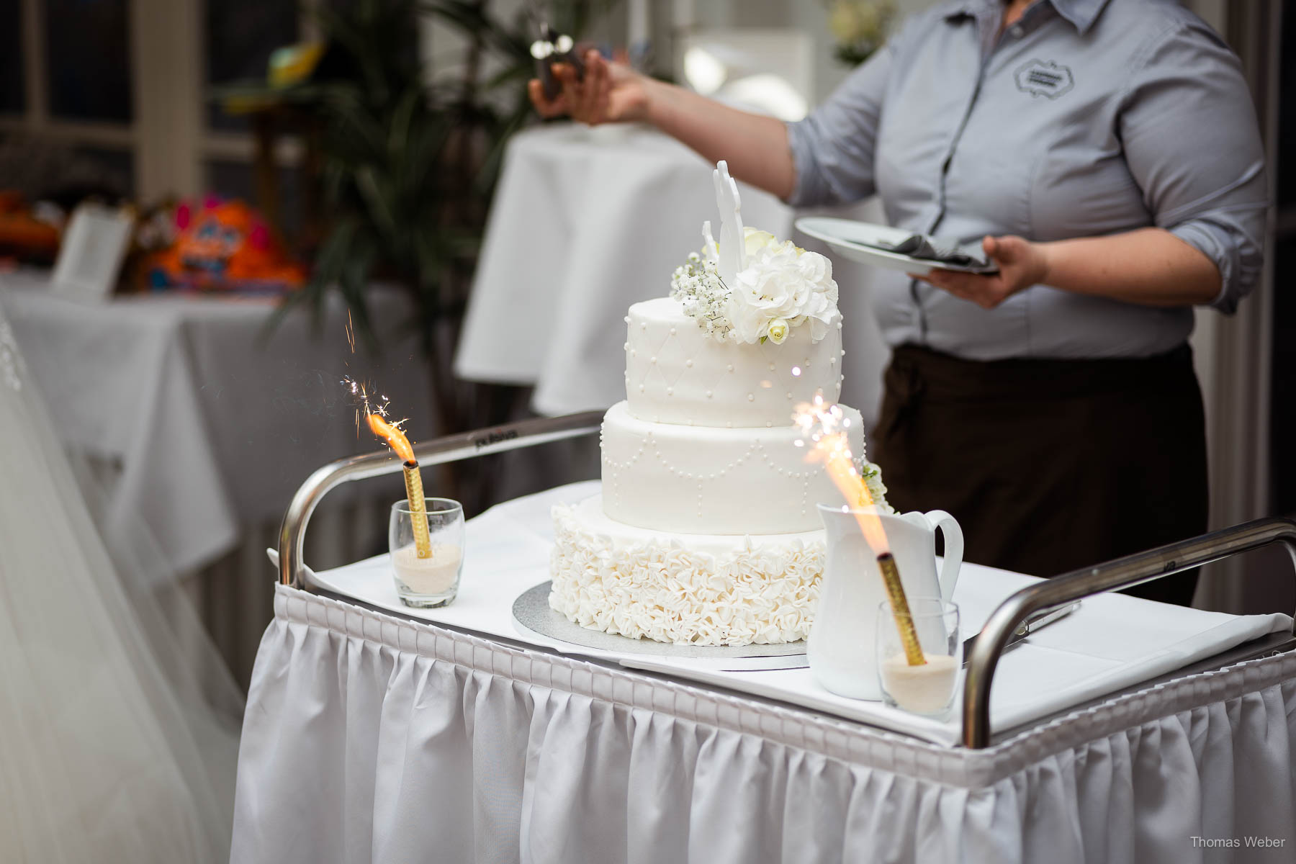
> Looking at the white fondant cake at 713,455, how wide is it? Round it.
0.3 m
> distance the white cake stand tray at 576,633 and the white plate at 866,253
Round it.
0.6 m
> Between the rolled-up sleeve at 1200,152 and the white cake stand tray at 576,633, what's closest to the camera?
The white cake stand tray
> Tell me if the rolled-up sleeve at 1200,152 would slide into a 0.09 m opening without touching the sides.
No
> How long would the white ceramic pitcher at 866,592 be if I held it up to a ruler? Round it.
0.2 m
